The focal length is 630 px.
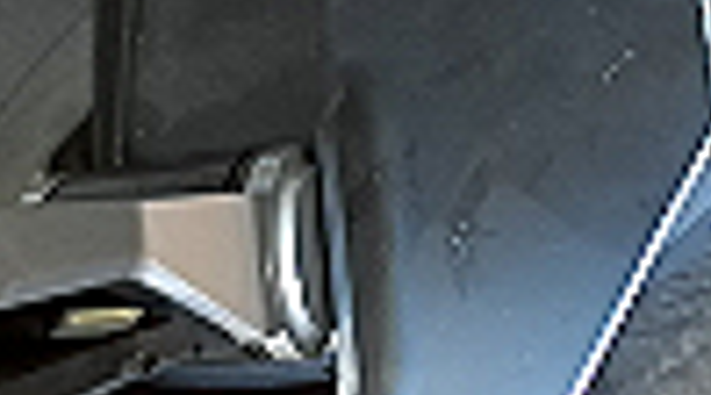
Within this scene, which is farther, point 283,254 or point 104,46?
point 104,46

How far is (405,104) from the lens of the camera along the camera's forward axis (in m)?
0.404

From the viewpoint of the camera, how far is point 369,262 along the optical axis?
1.308ft

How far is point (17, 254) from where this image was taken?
0.194m

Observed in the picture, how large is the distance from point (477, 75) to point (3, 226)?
286 millimetres

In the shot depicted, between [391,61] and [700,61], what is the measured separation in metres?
0.184

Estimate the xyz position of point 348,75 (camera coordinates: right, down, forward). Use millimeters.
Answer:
(-5, -81, 416)

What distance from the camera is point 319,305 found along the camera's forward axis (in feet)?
1.204

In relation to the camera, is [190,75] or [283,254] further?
[190,75]

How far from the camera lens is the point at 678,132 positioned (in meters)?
0.359

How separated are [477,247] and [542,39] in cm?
13.4

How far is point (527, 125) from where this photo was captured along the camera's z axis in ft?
1.253

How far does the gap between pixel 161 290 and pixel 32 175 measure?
27.0 cm

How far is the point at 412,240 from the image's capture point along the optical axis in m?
0.393

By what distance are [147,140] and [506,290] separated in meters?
0.289

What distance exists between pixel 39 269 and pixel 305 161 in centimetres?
19.0

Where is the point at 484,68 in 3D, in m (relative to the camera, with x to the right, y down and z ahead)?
(0.081, -0.081, 0.392)

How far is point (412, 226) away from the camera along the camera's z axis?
1.293ft

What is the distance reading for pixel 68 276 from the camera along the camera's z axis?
211mm

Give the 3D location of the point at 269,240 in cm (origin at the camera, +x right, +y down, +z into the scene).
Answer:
(-4.5, 2.3, 33.2)
